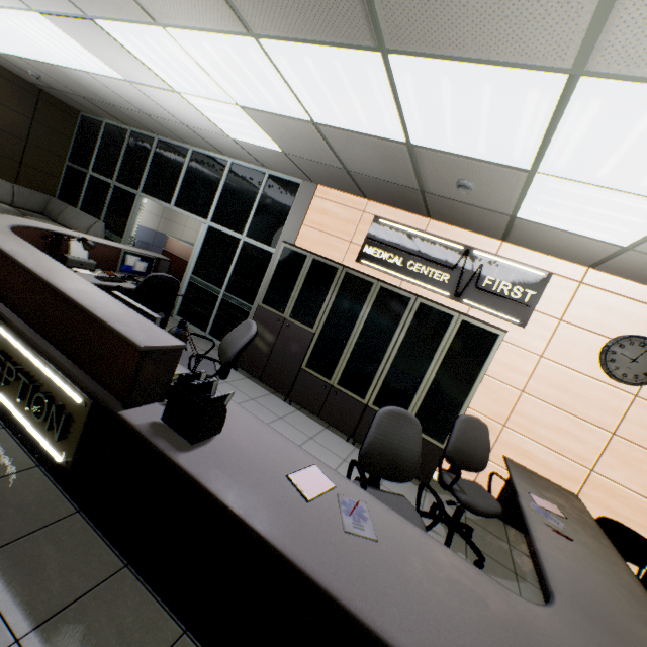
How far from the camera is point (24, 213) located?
24.0 feet

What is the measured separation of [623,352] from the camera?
3.70m

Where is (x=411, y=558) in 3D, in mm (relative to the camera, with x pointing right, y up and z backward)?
(473, -1257, -1729)

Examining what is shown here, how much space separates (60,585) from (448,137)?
3.67 metres

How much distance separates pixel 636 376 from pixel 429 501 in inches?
108

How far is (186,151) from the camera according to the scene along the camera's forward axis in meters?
6.57

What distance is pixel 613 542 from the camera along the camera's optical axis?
326 centimetres

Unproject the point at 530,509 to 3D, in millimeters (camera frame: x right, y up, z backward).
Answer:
(1871, -1679, -2928)

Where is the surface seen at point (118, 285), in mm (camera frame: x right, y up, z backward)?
(-2665, 493, -4211)

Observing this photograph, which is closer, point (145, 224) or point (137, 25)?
point (137, 25)

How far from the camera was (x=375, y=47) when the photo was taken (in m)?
1.87

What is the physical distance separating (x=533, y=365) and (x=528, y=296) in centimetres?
87

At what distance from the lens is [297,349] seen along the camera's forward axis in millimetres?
4789

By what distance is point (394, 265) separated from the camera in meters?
4.77

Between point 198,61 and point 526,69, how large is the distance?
108 inches

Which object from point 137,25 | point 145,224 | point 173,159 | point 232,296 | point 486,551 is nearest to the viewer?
point 137,25

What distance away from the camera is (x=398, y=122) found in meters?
2.54

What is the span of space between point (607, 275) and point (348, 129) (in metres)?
3.46

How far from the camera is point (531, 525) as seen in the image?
8.66 ft

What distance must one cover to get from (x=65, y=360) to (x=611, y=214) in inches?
164

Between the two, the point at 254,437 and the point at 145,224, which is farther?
the point at 145,224

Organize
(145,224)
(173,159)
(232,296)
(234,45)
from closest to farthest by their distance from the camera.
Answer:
(234,45)
(232,296)
(173,159)
(145,224)

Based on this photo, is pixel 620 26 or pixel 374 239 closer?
pixel 620 26
